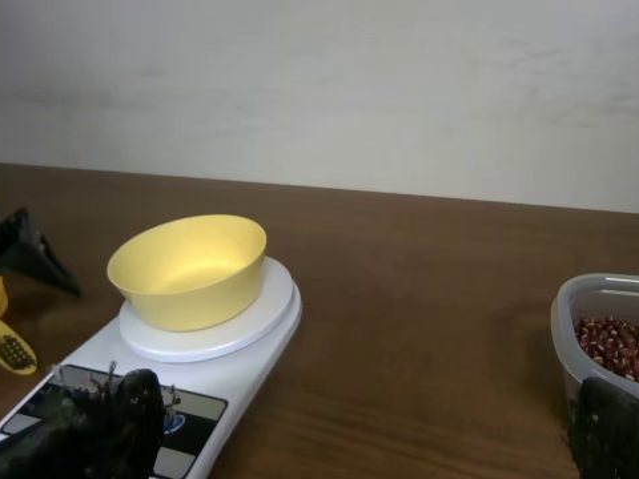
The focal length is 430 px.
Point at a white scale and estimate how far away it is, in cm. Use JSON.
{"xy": [217, 359], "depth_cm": 31.8}
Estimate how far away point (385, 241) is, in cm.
52.2
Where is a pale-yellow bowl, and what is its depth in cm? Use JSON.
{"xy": [184, 270], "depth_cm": 38.8}
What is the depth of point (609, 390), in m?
0.084
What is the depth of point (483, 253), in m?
0.490
